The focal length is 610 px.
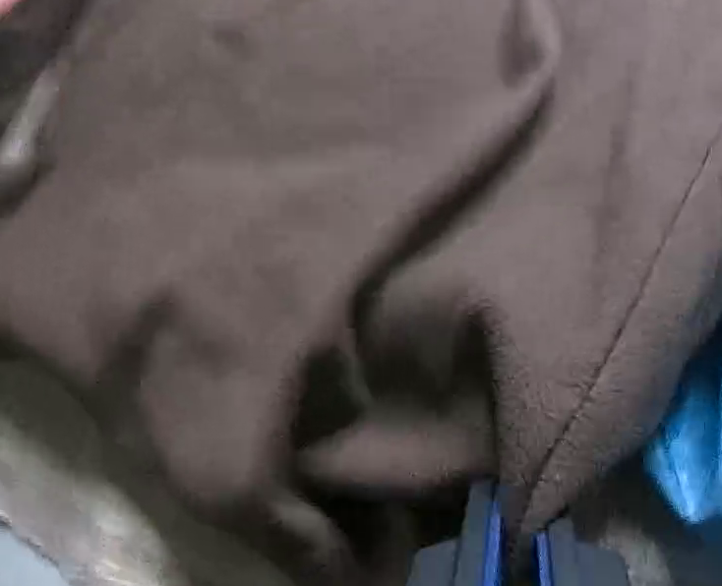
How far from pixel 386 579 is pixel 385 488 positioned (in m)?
0.033

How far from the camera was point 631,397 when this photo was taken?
109mm

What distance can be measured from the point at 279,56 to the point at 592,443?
0.189m

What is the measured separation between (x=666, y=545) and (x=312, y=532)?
0.298 ft

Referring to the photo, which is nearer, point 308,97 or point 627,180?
point 627,180

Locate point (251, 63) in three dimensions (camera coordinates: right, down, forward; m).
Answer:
(-0.049, -0.092, 0.234)

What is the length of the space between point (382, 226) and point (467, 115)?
0.046 metres

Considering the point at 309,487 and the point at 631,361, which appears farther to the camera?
the point at 309,487

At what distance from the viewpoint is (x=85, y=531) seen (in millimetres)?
204

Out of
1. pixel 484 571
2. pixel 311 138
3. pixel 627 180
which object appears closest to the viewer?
pixel 484 571

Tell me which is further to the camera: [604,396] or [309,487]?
[309,487]

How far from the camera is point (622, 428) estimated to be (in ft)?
0.359

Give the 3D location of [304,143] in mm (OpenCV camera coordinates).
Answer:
(-20, -50, 199)

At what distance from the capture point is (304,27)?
0.754ft

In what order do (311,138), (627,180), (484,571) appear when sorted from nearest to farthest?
(484,571)
(627,180)
(311,138)

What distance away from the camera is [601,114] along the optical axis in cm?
15.5

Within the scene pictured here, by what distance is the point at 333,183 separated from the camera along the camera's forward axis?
18.1cm

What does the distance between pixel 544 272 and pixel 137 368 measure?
12.3cm

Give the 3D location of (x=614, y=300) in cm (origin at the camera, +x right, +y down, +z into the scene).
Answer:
(5.2, 0.1, 11.7)

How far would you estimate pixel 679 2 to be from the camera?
0.551 feet

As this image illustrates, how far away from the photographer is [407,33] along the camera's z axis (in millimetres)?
205

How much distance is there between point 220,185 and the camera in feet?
0.666

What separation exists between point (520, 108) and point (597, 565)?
12.7 centimetres
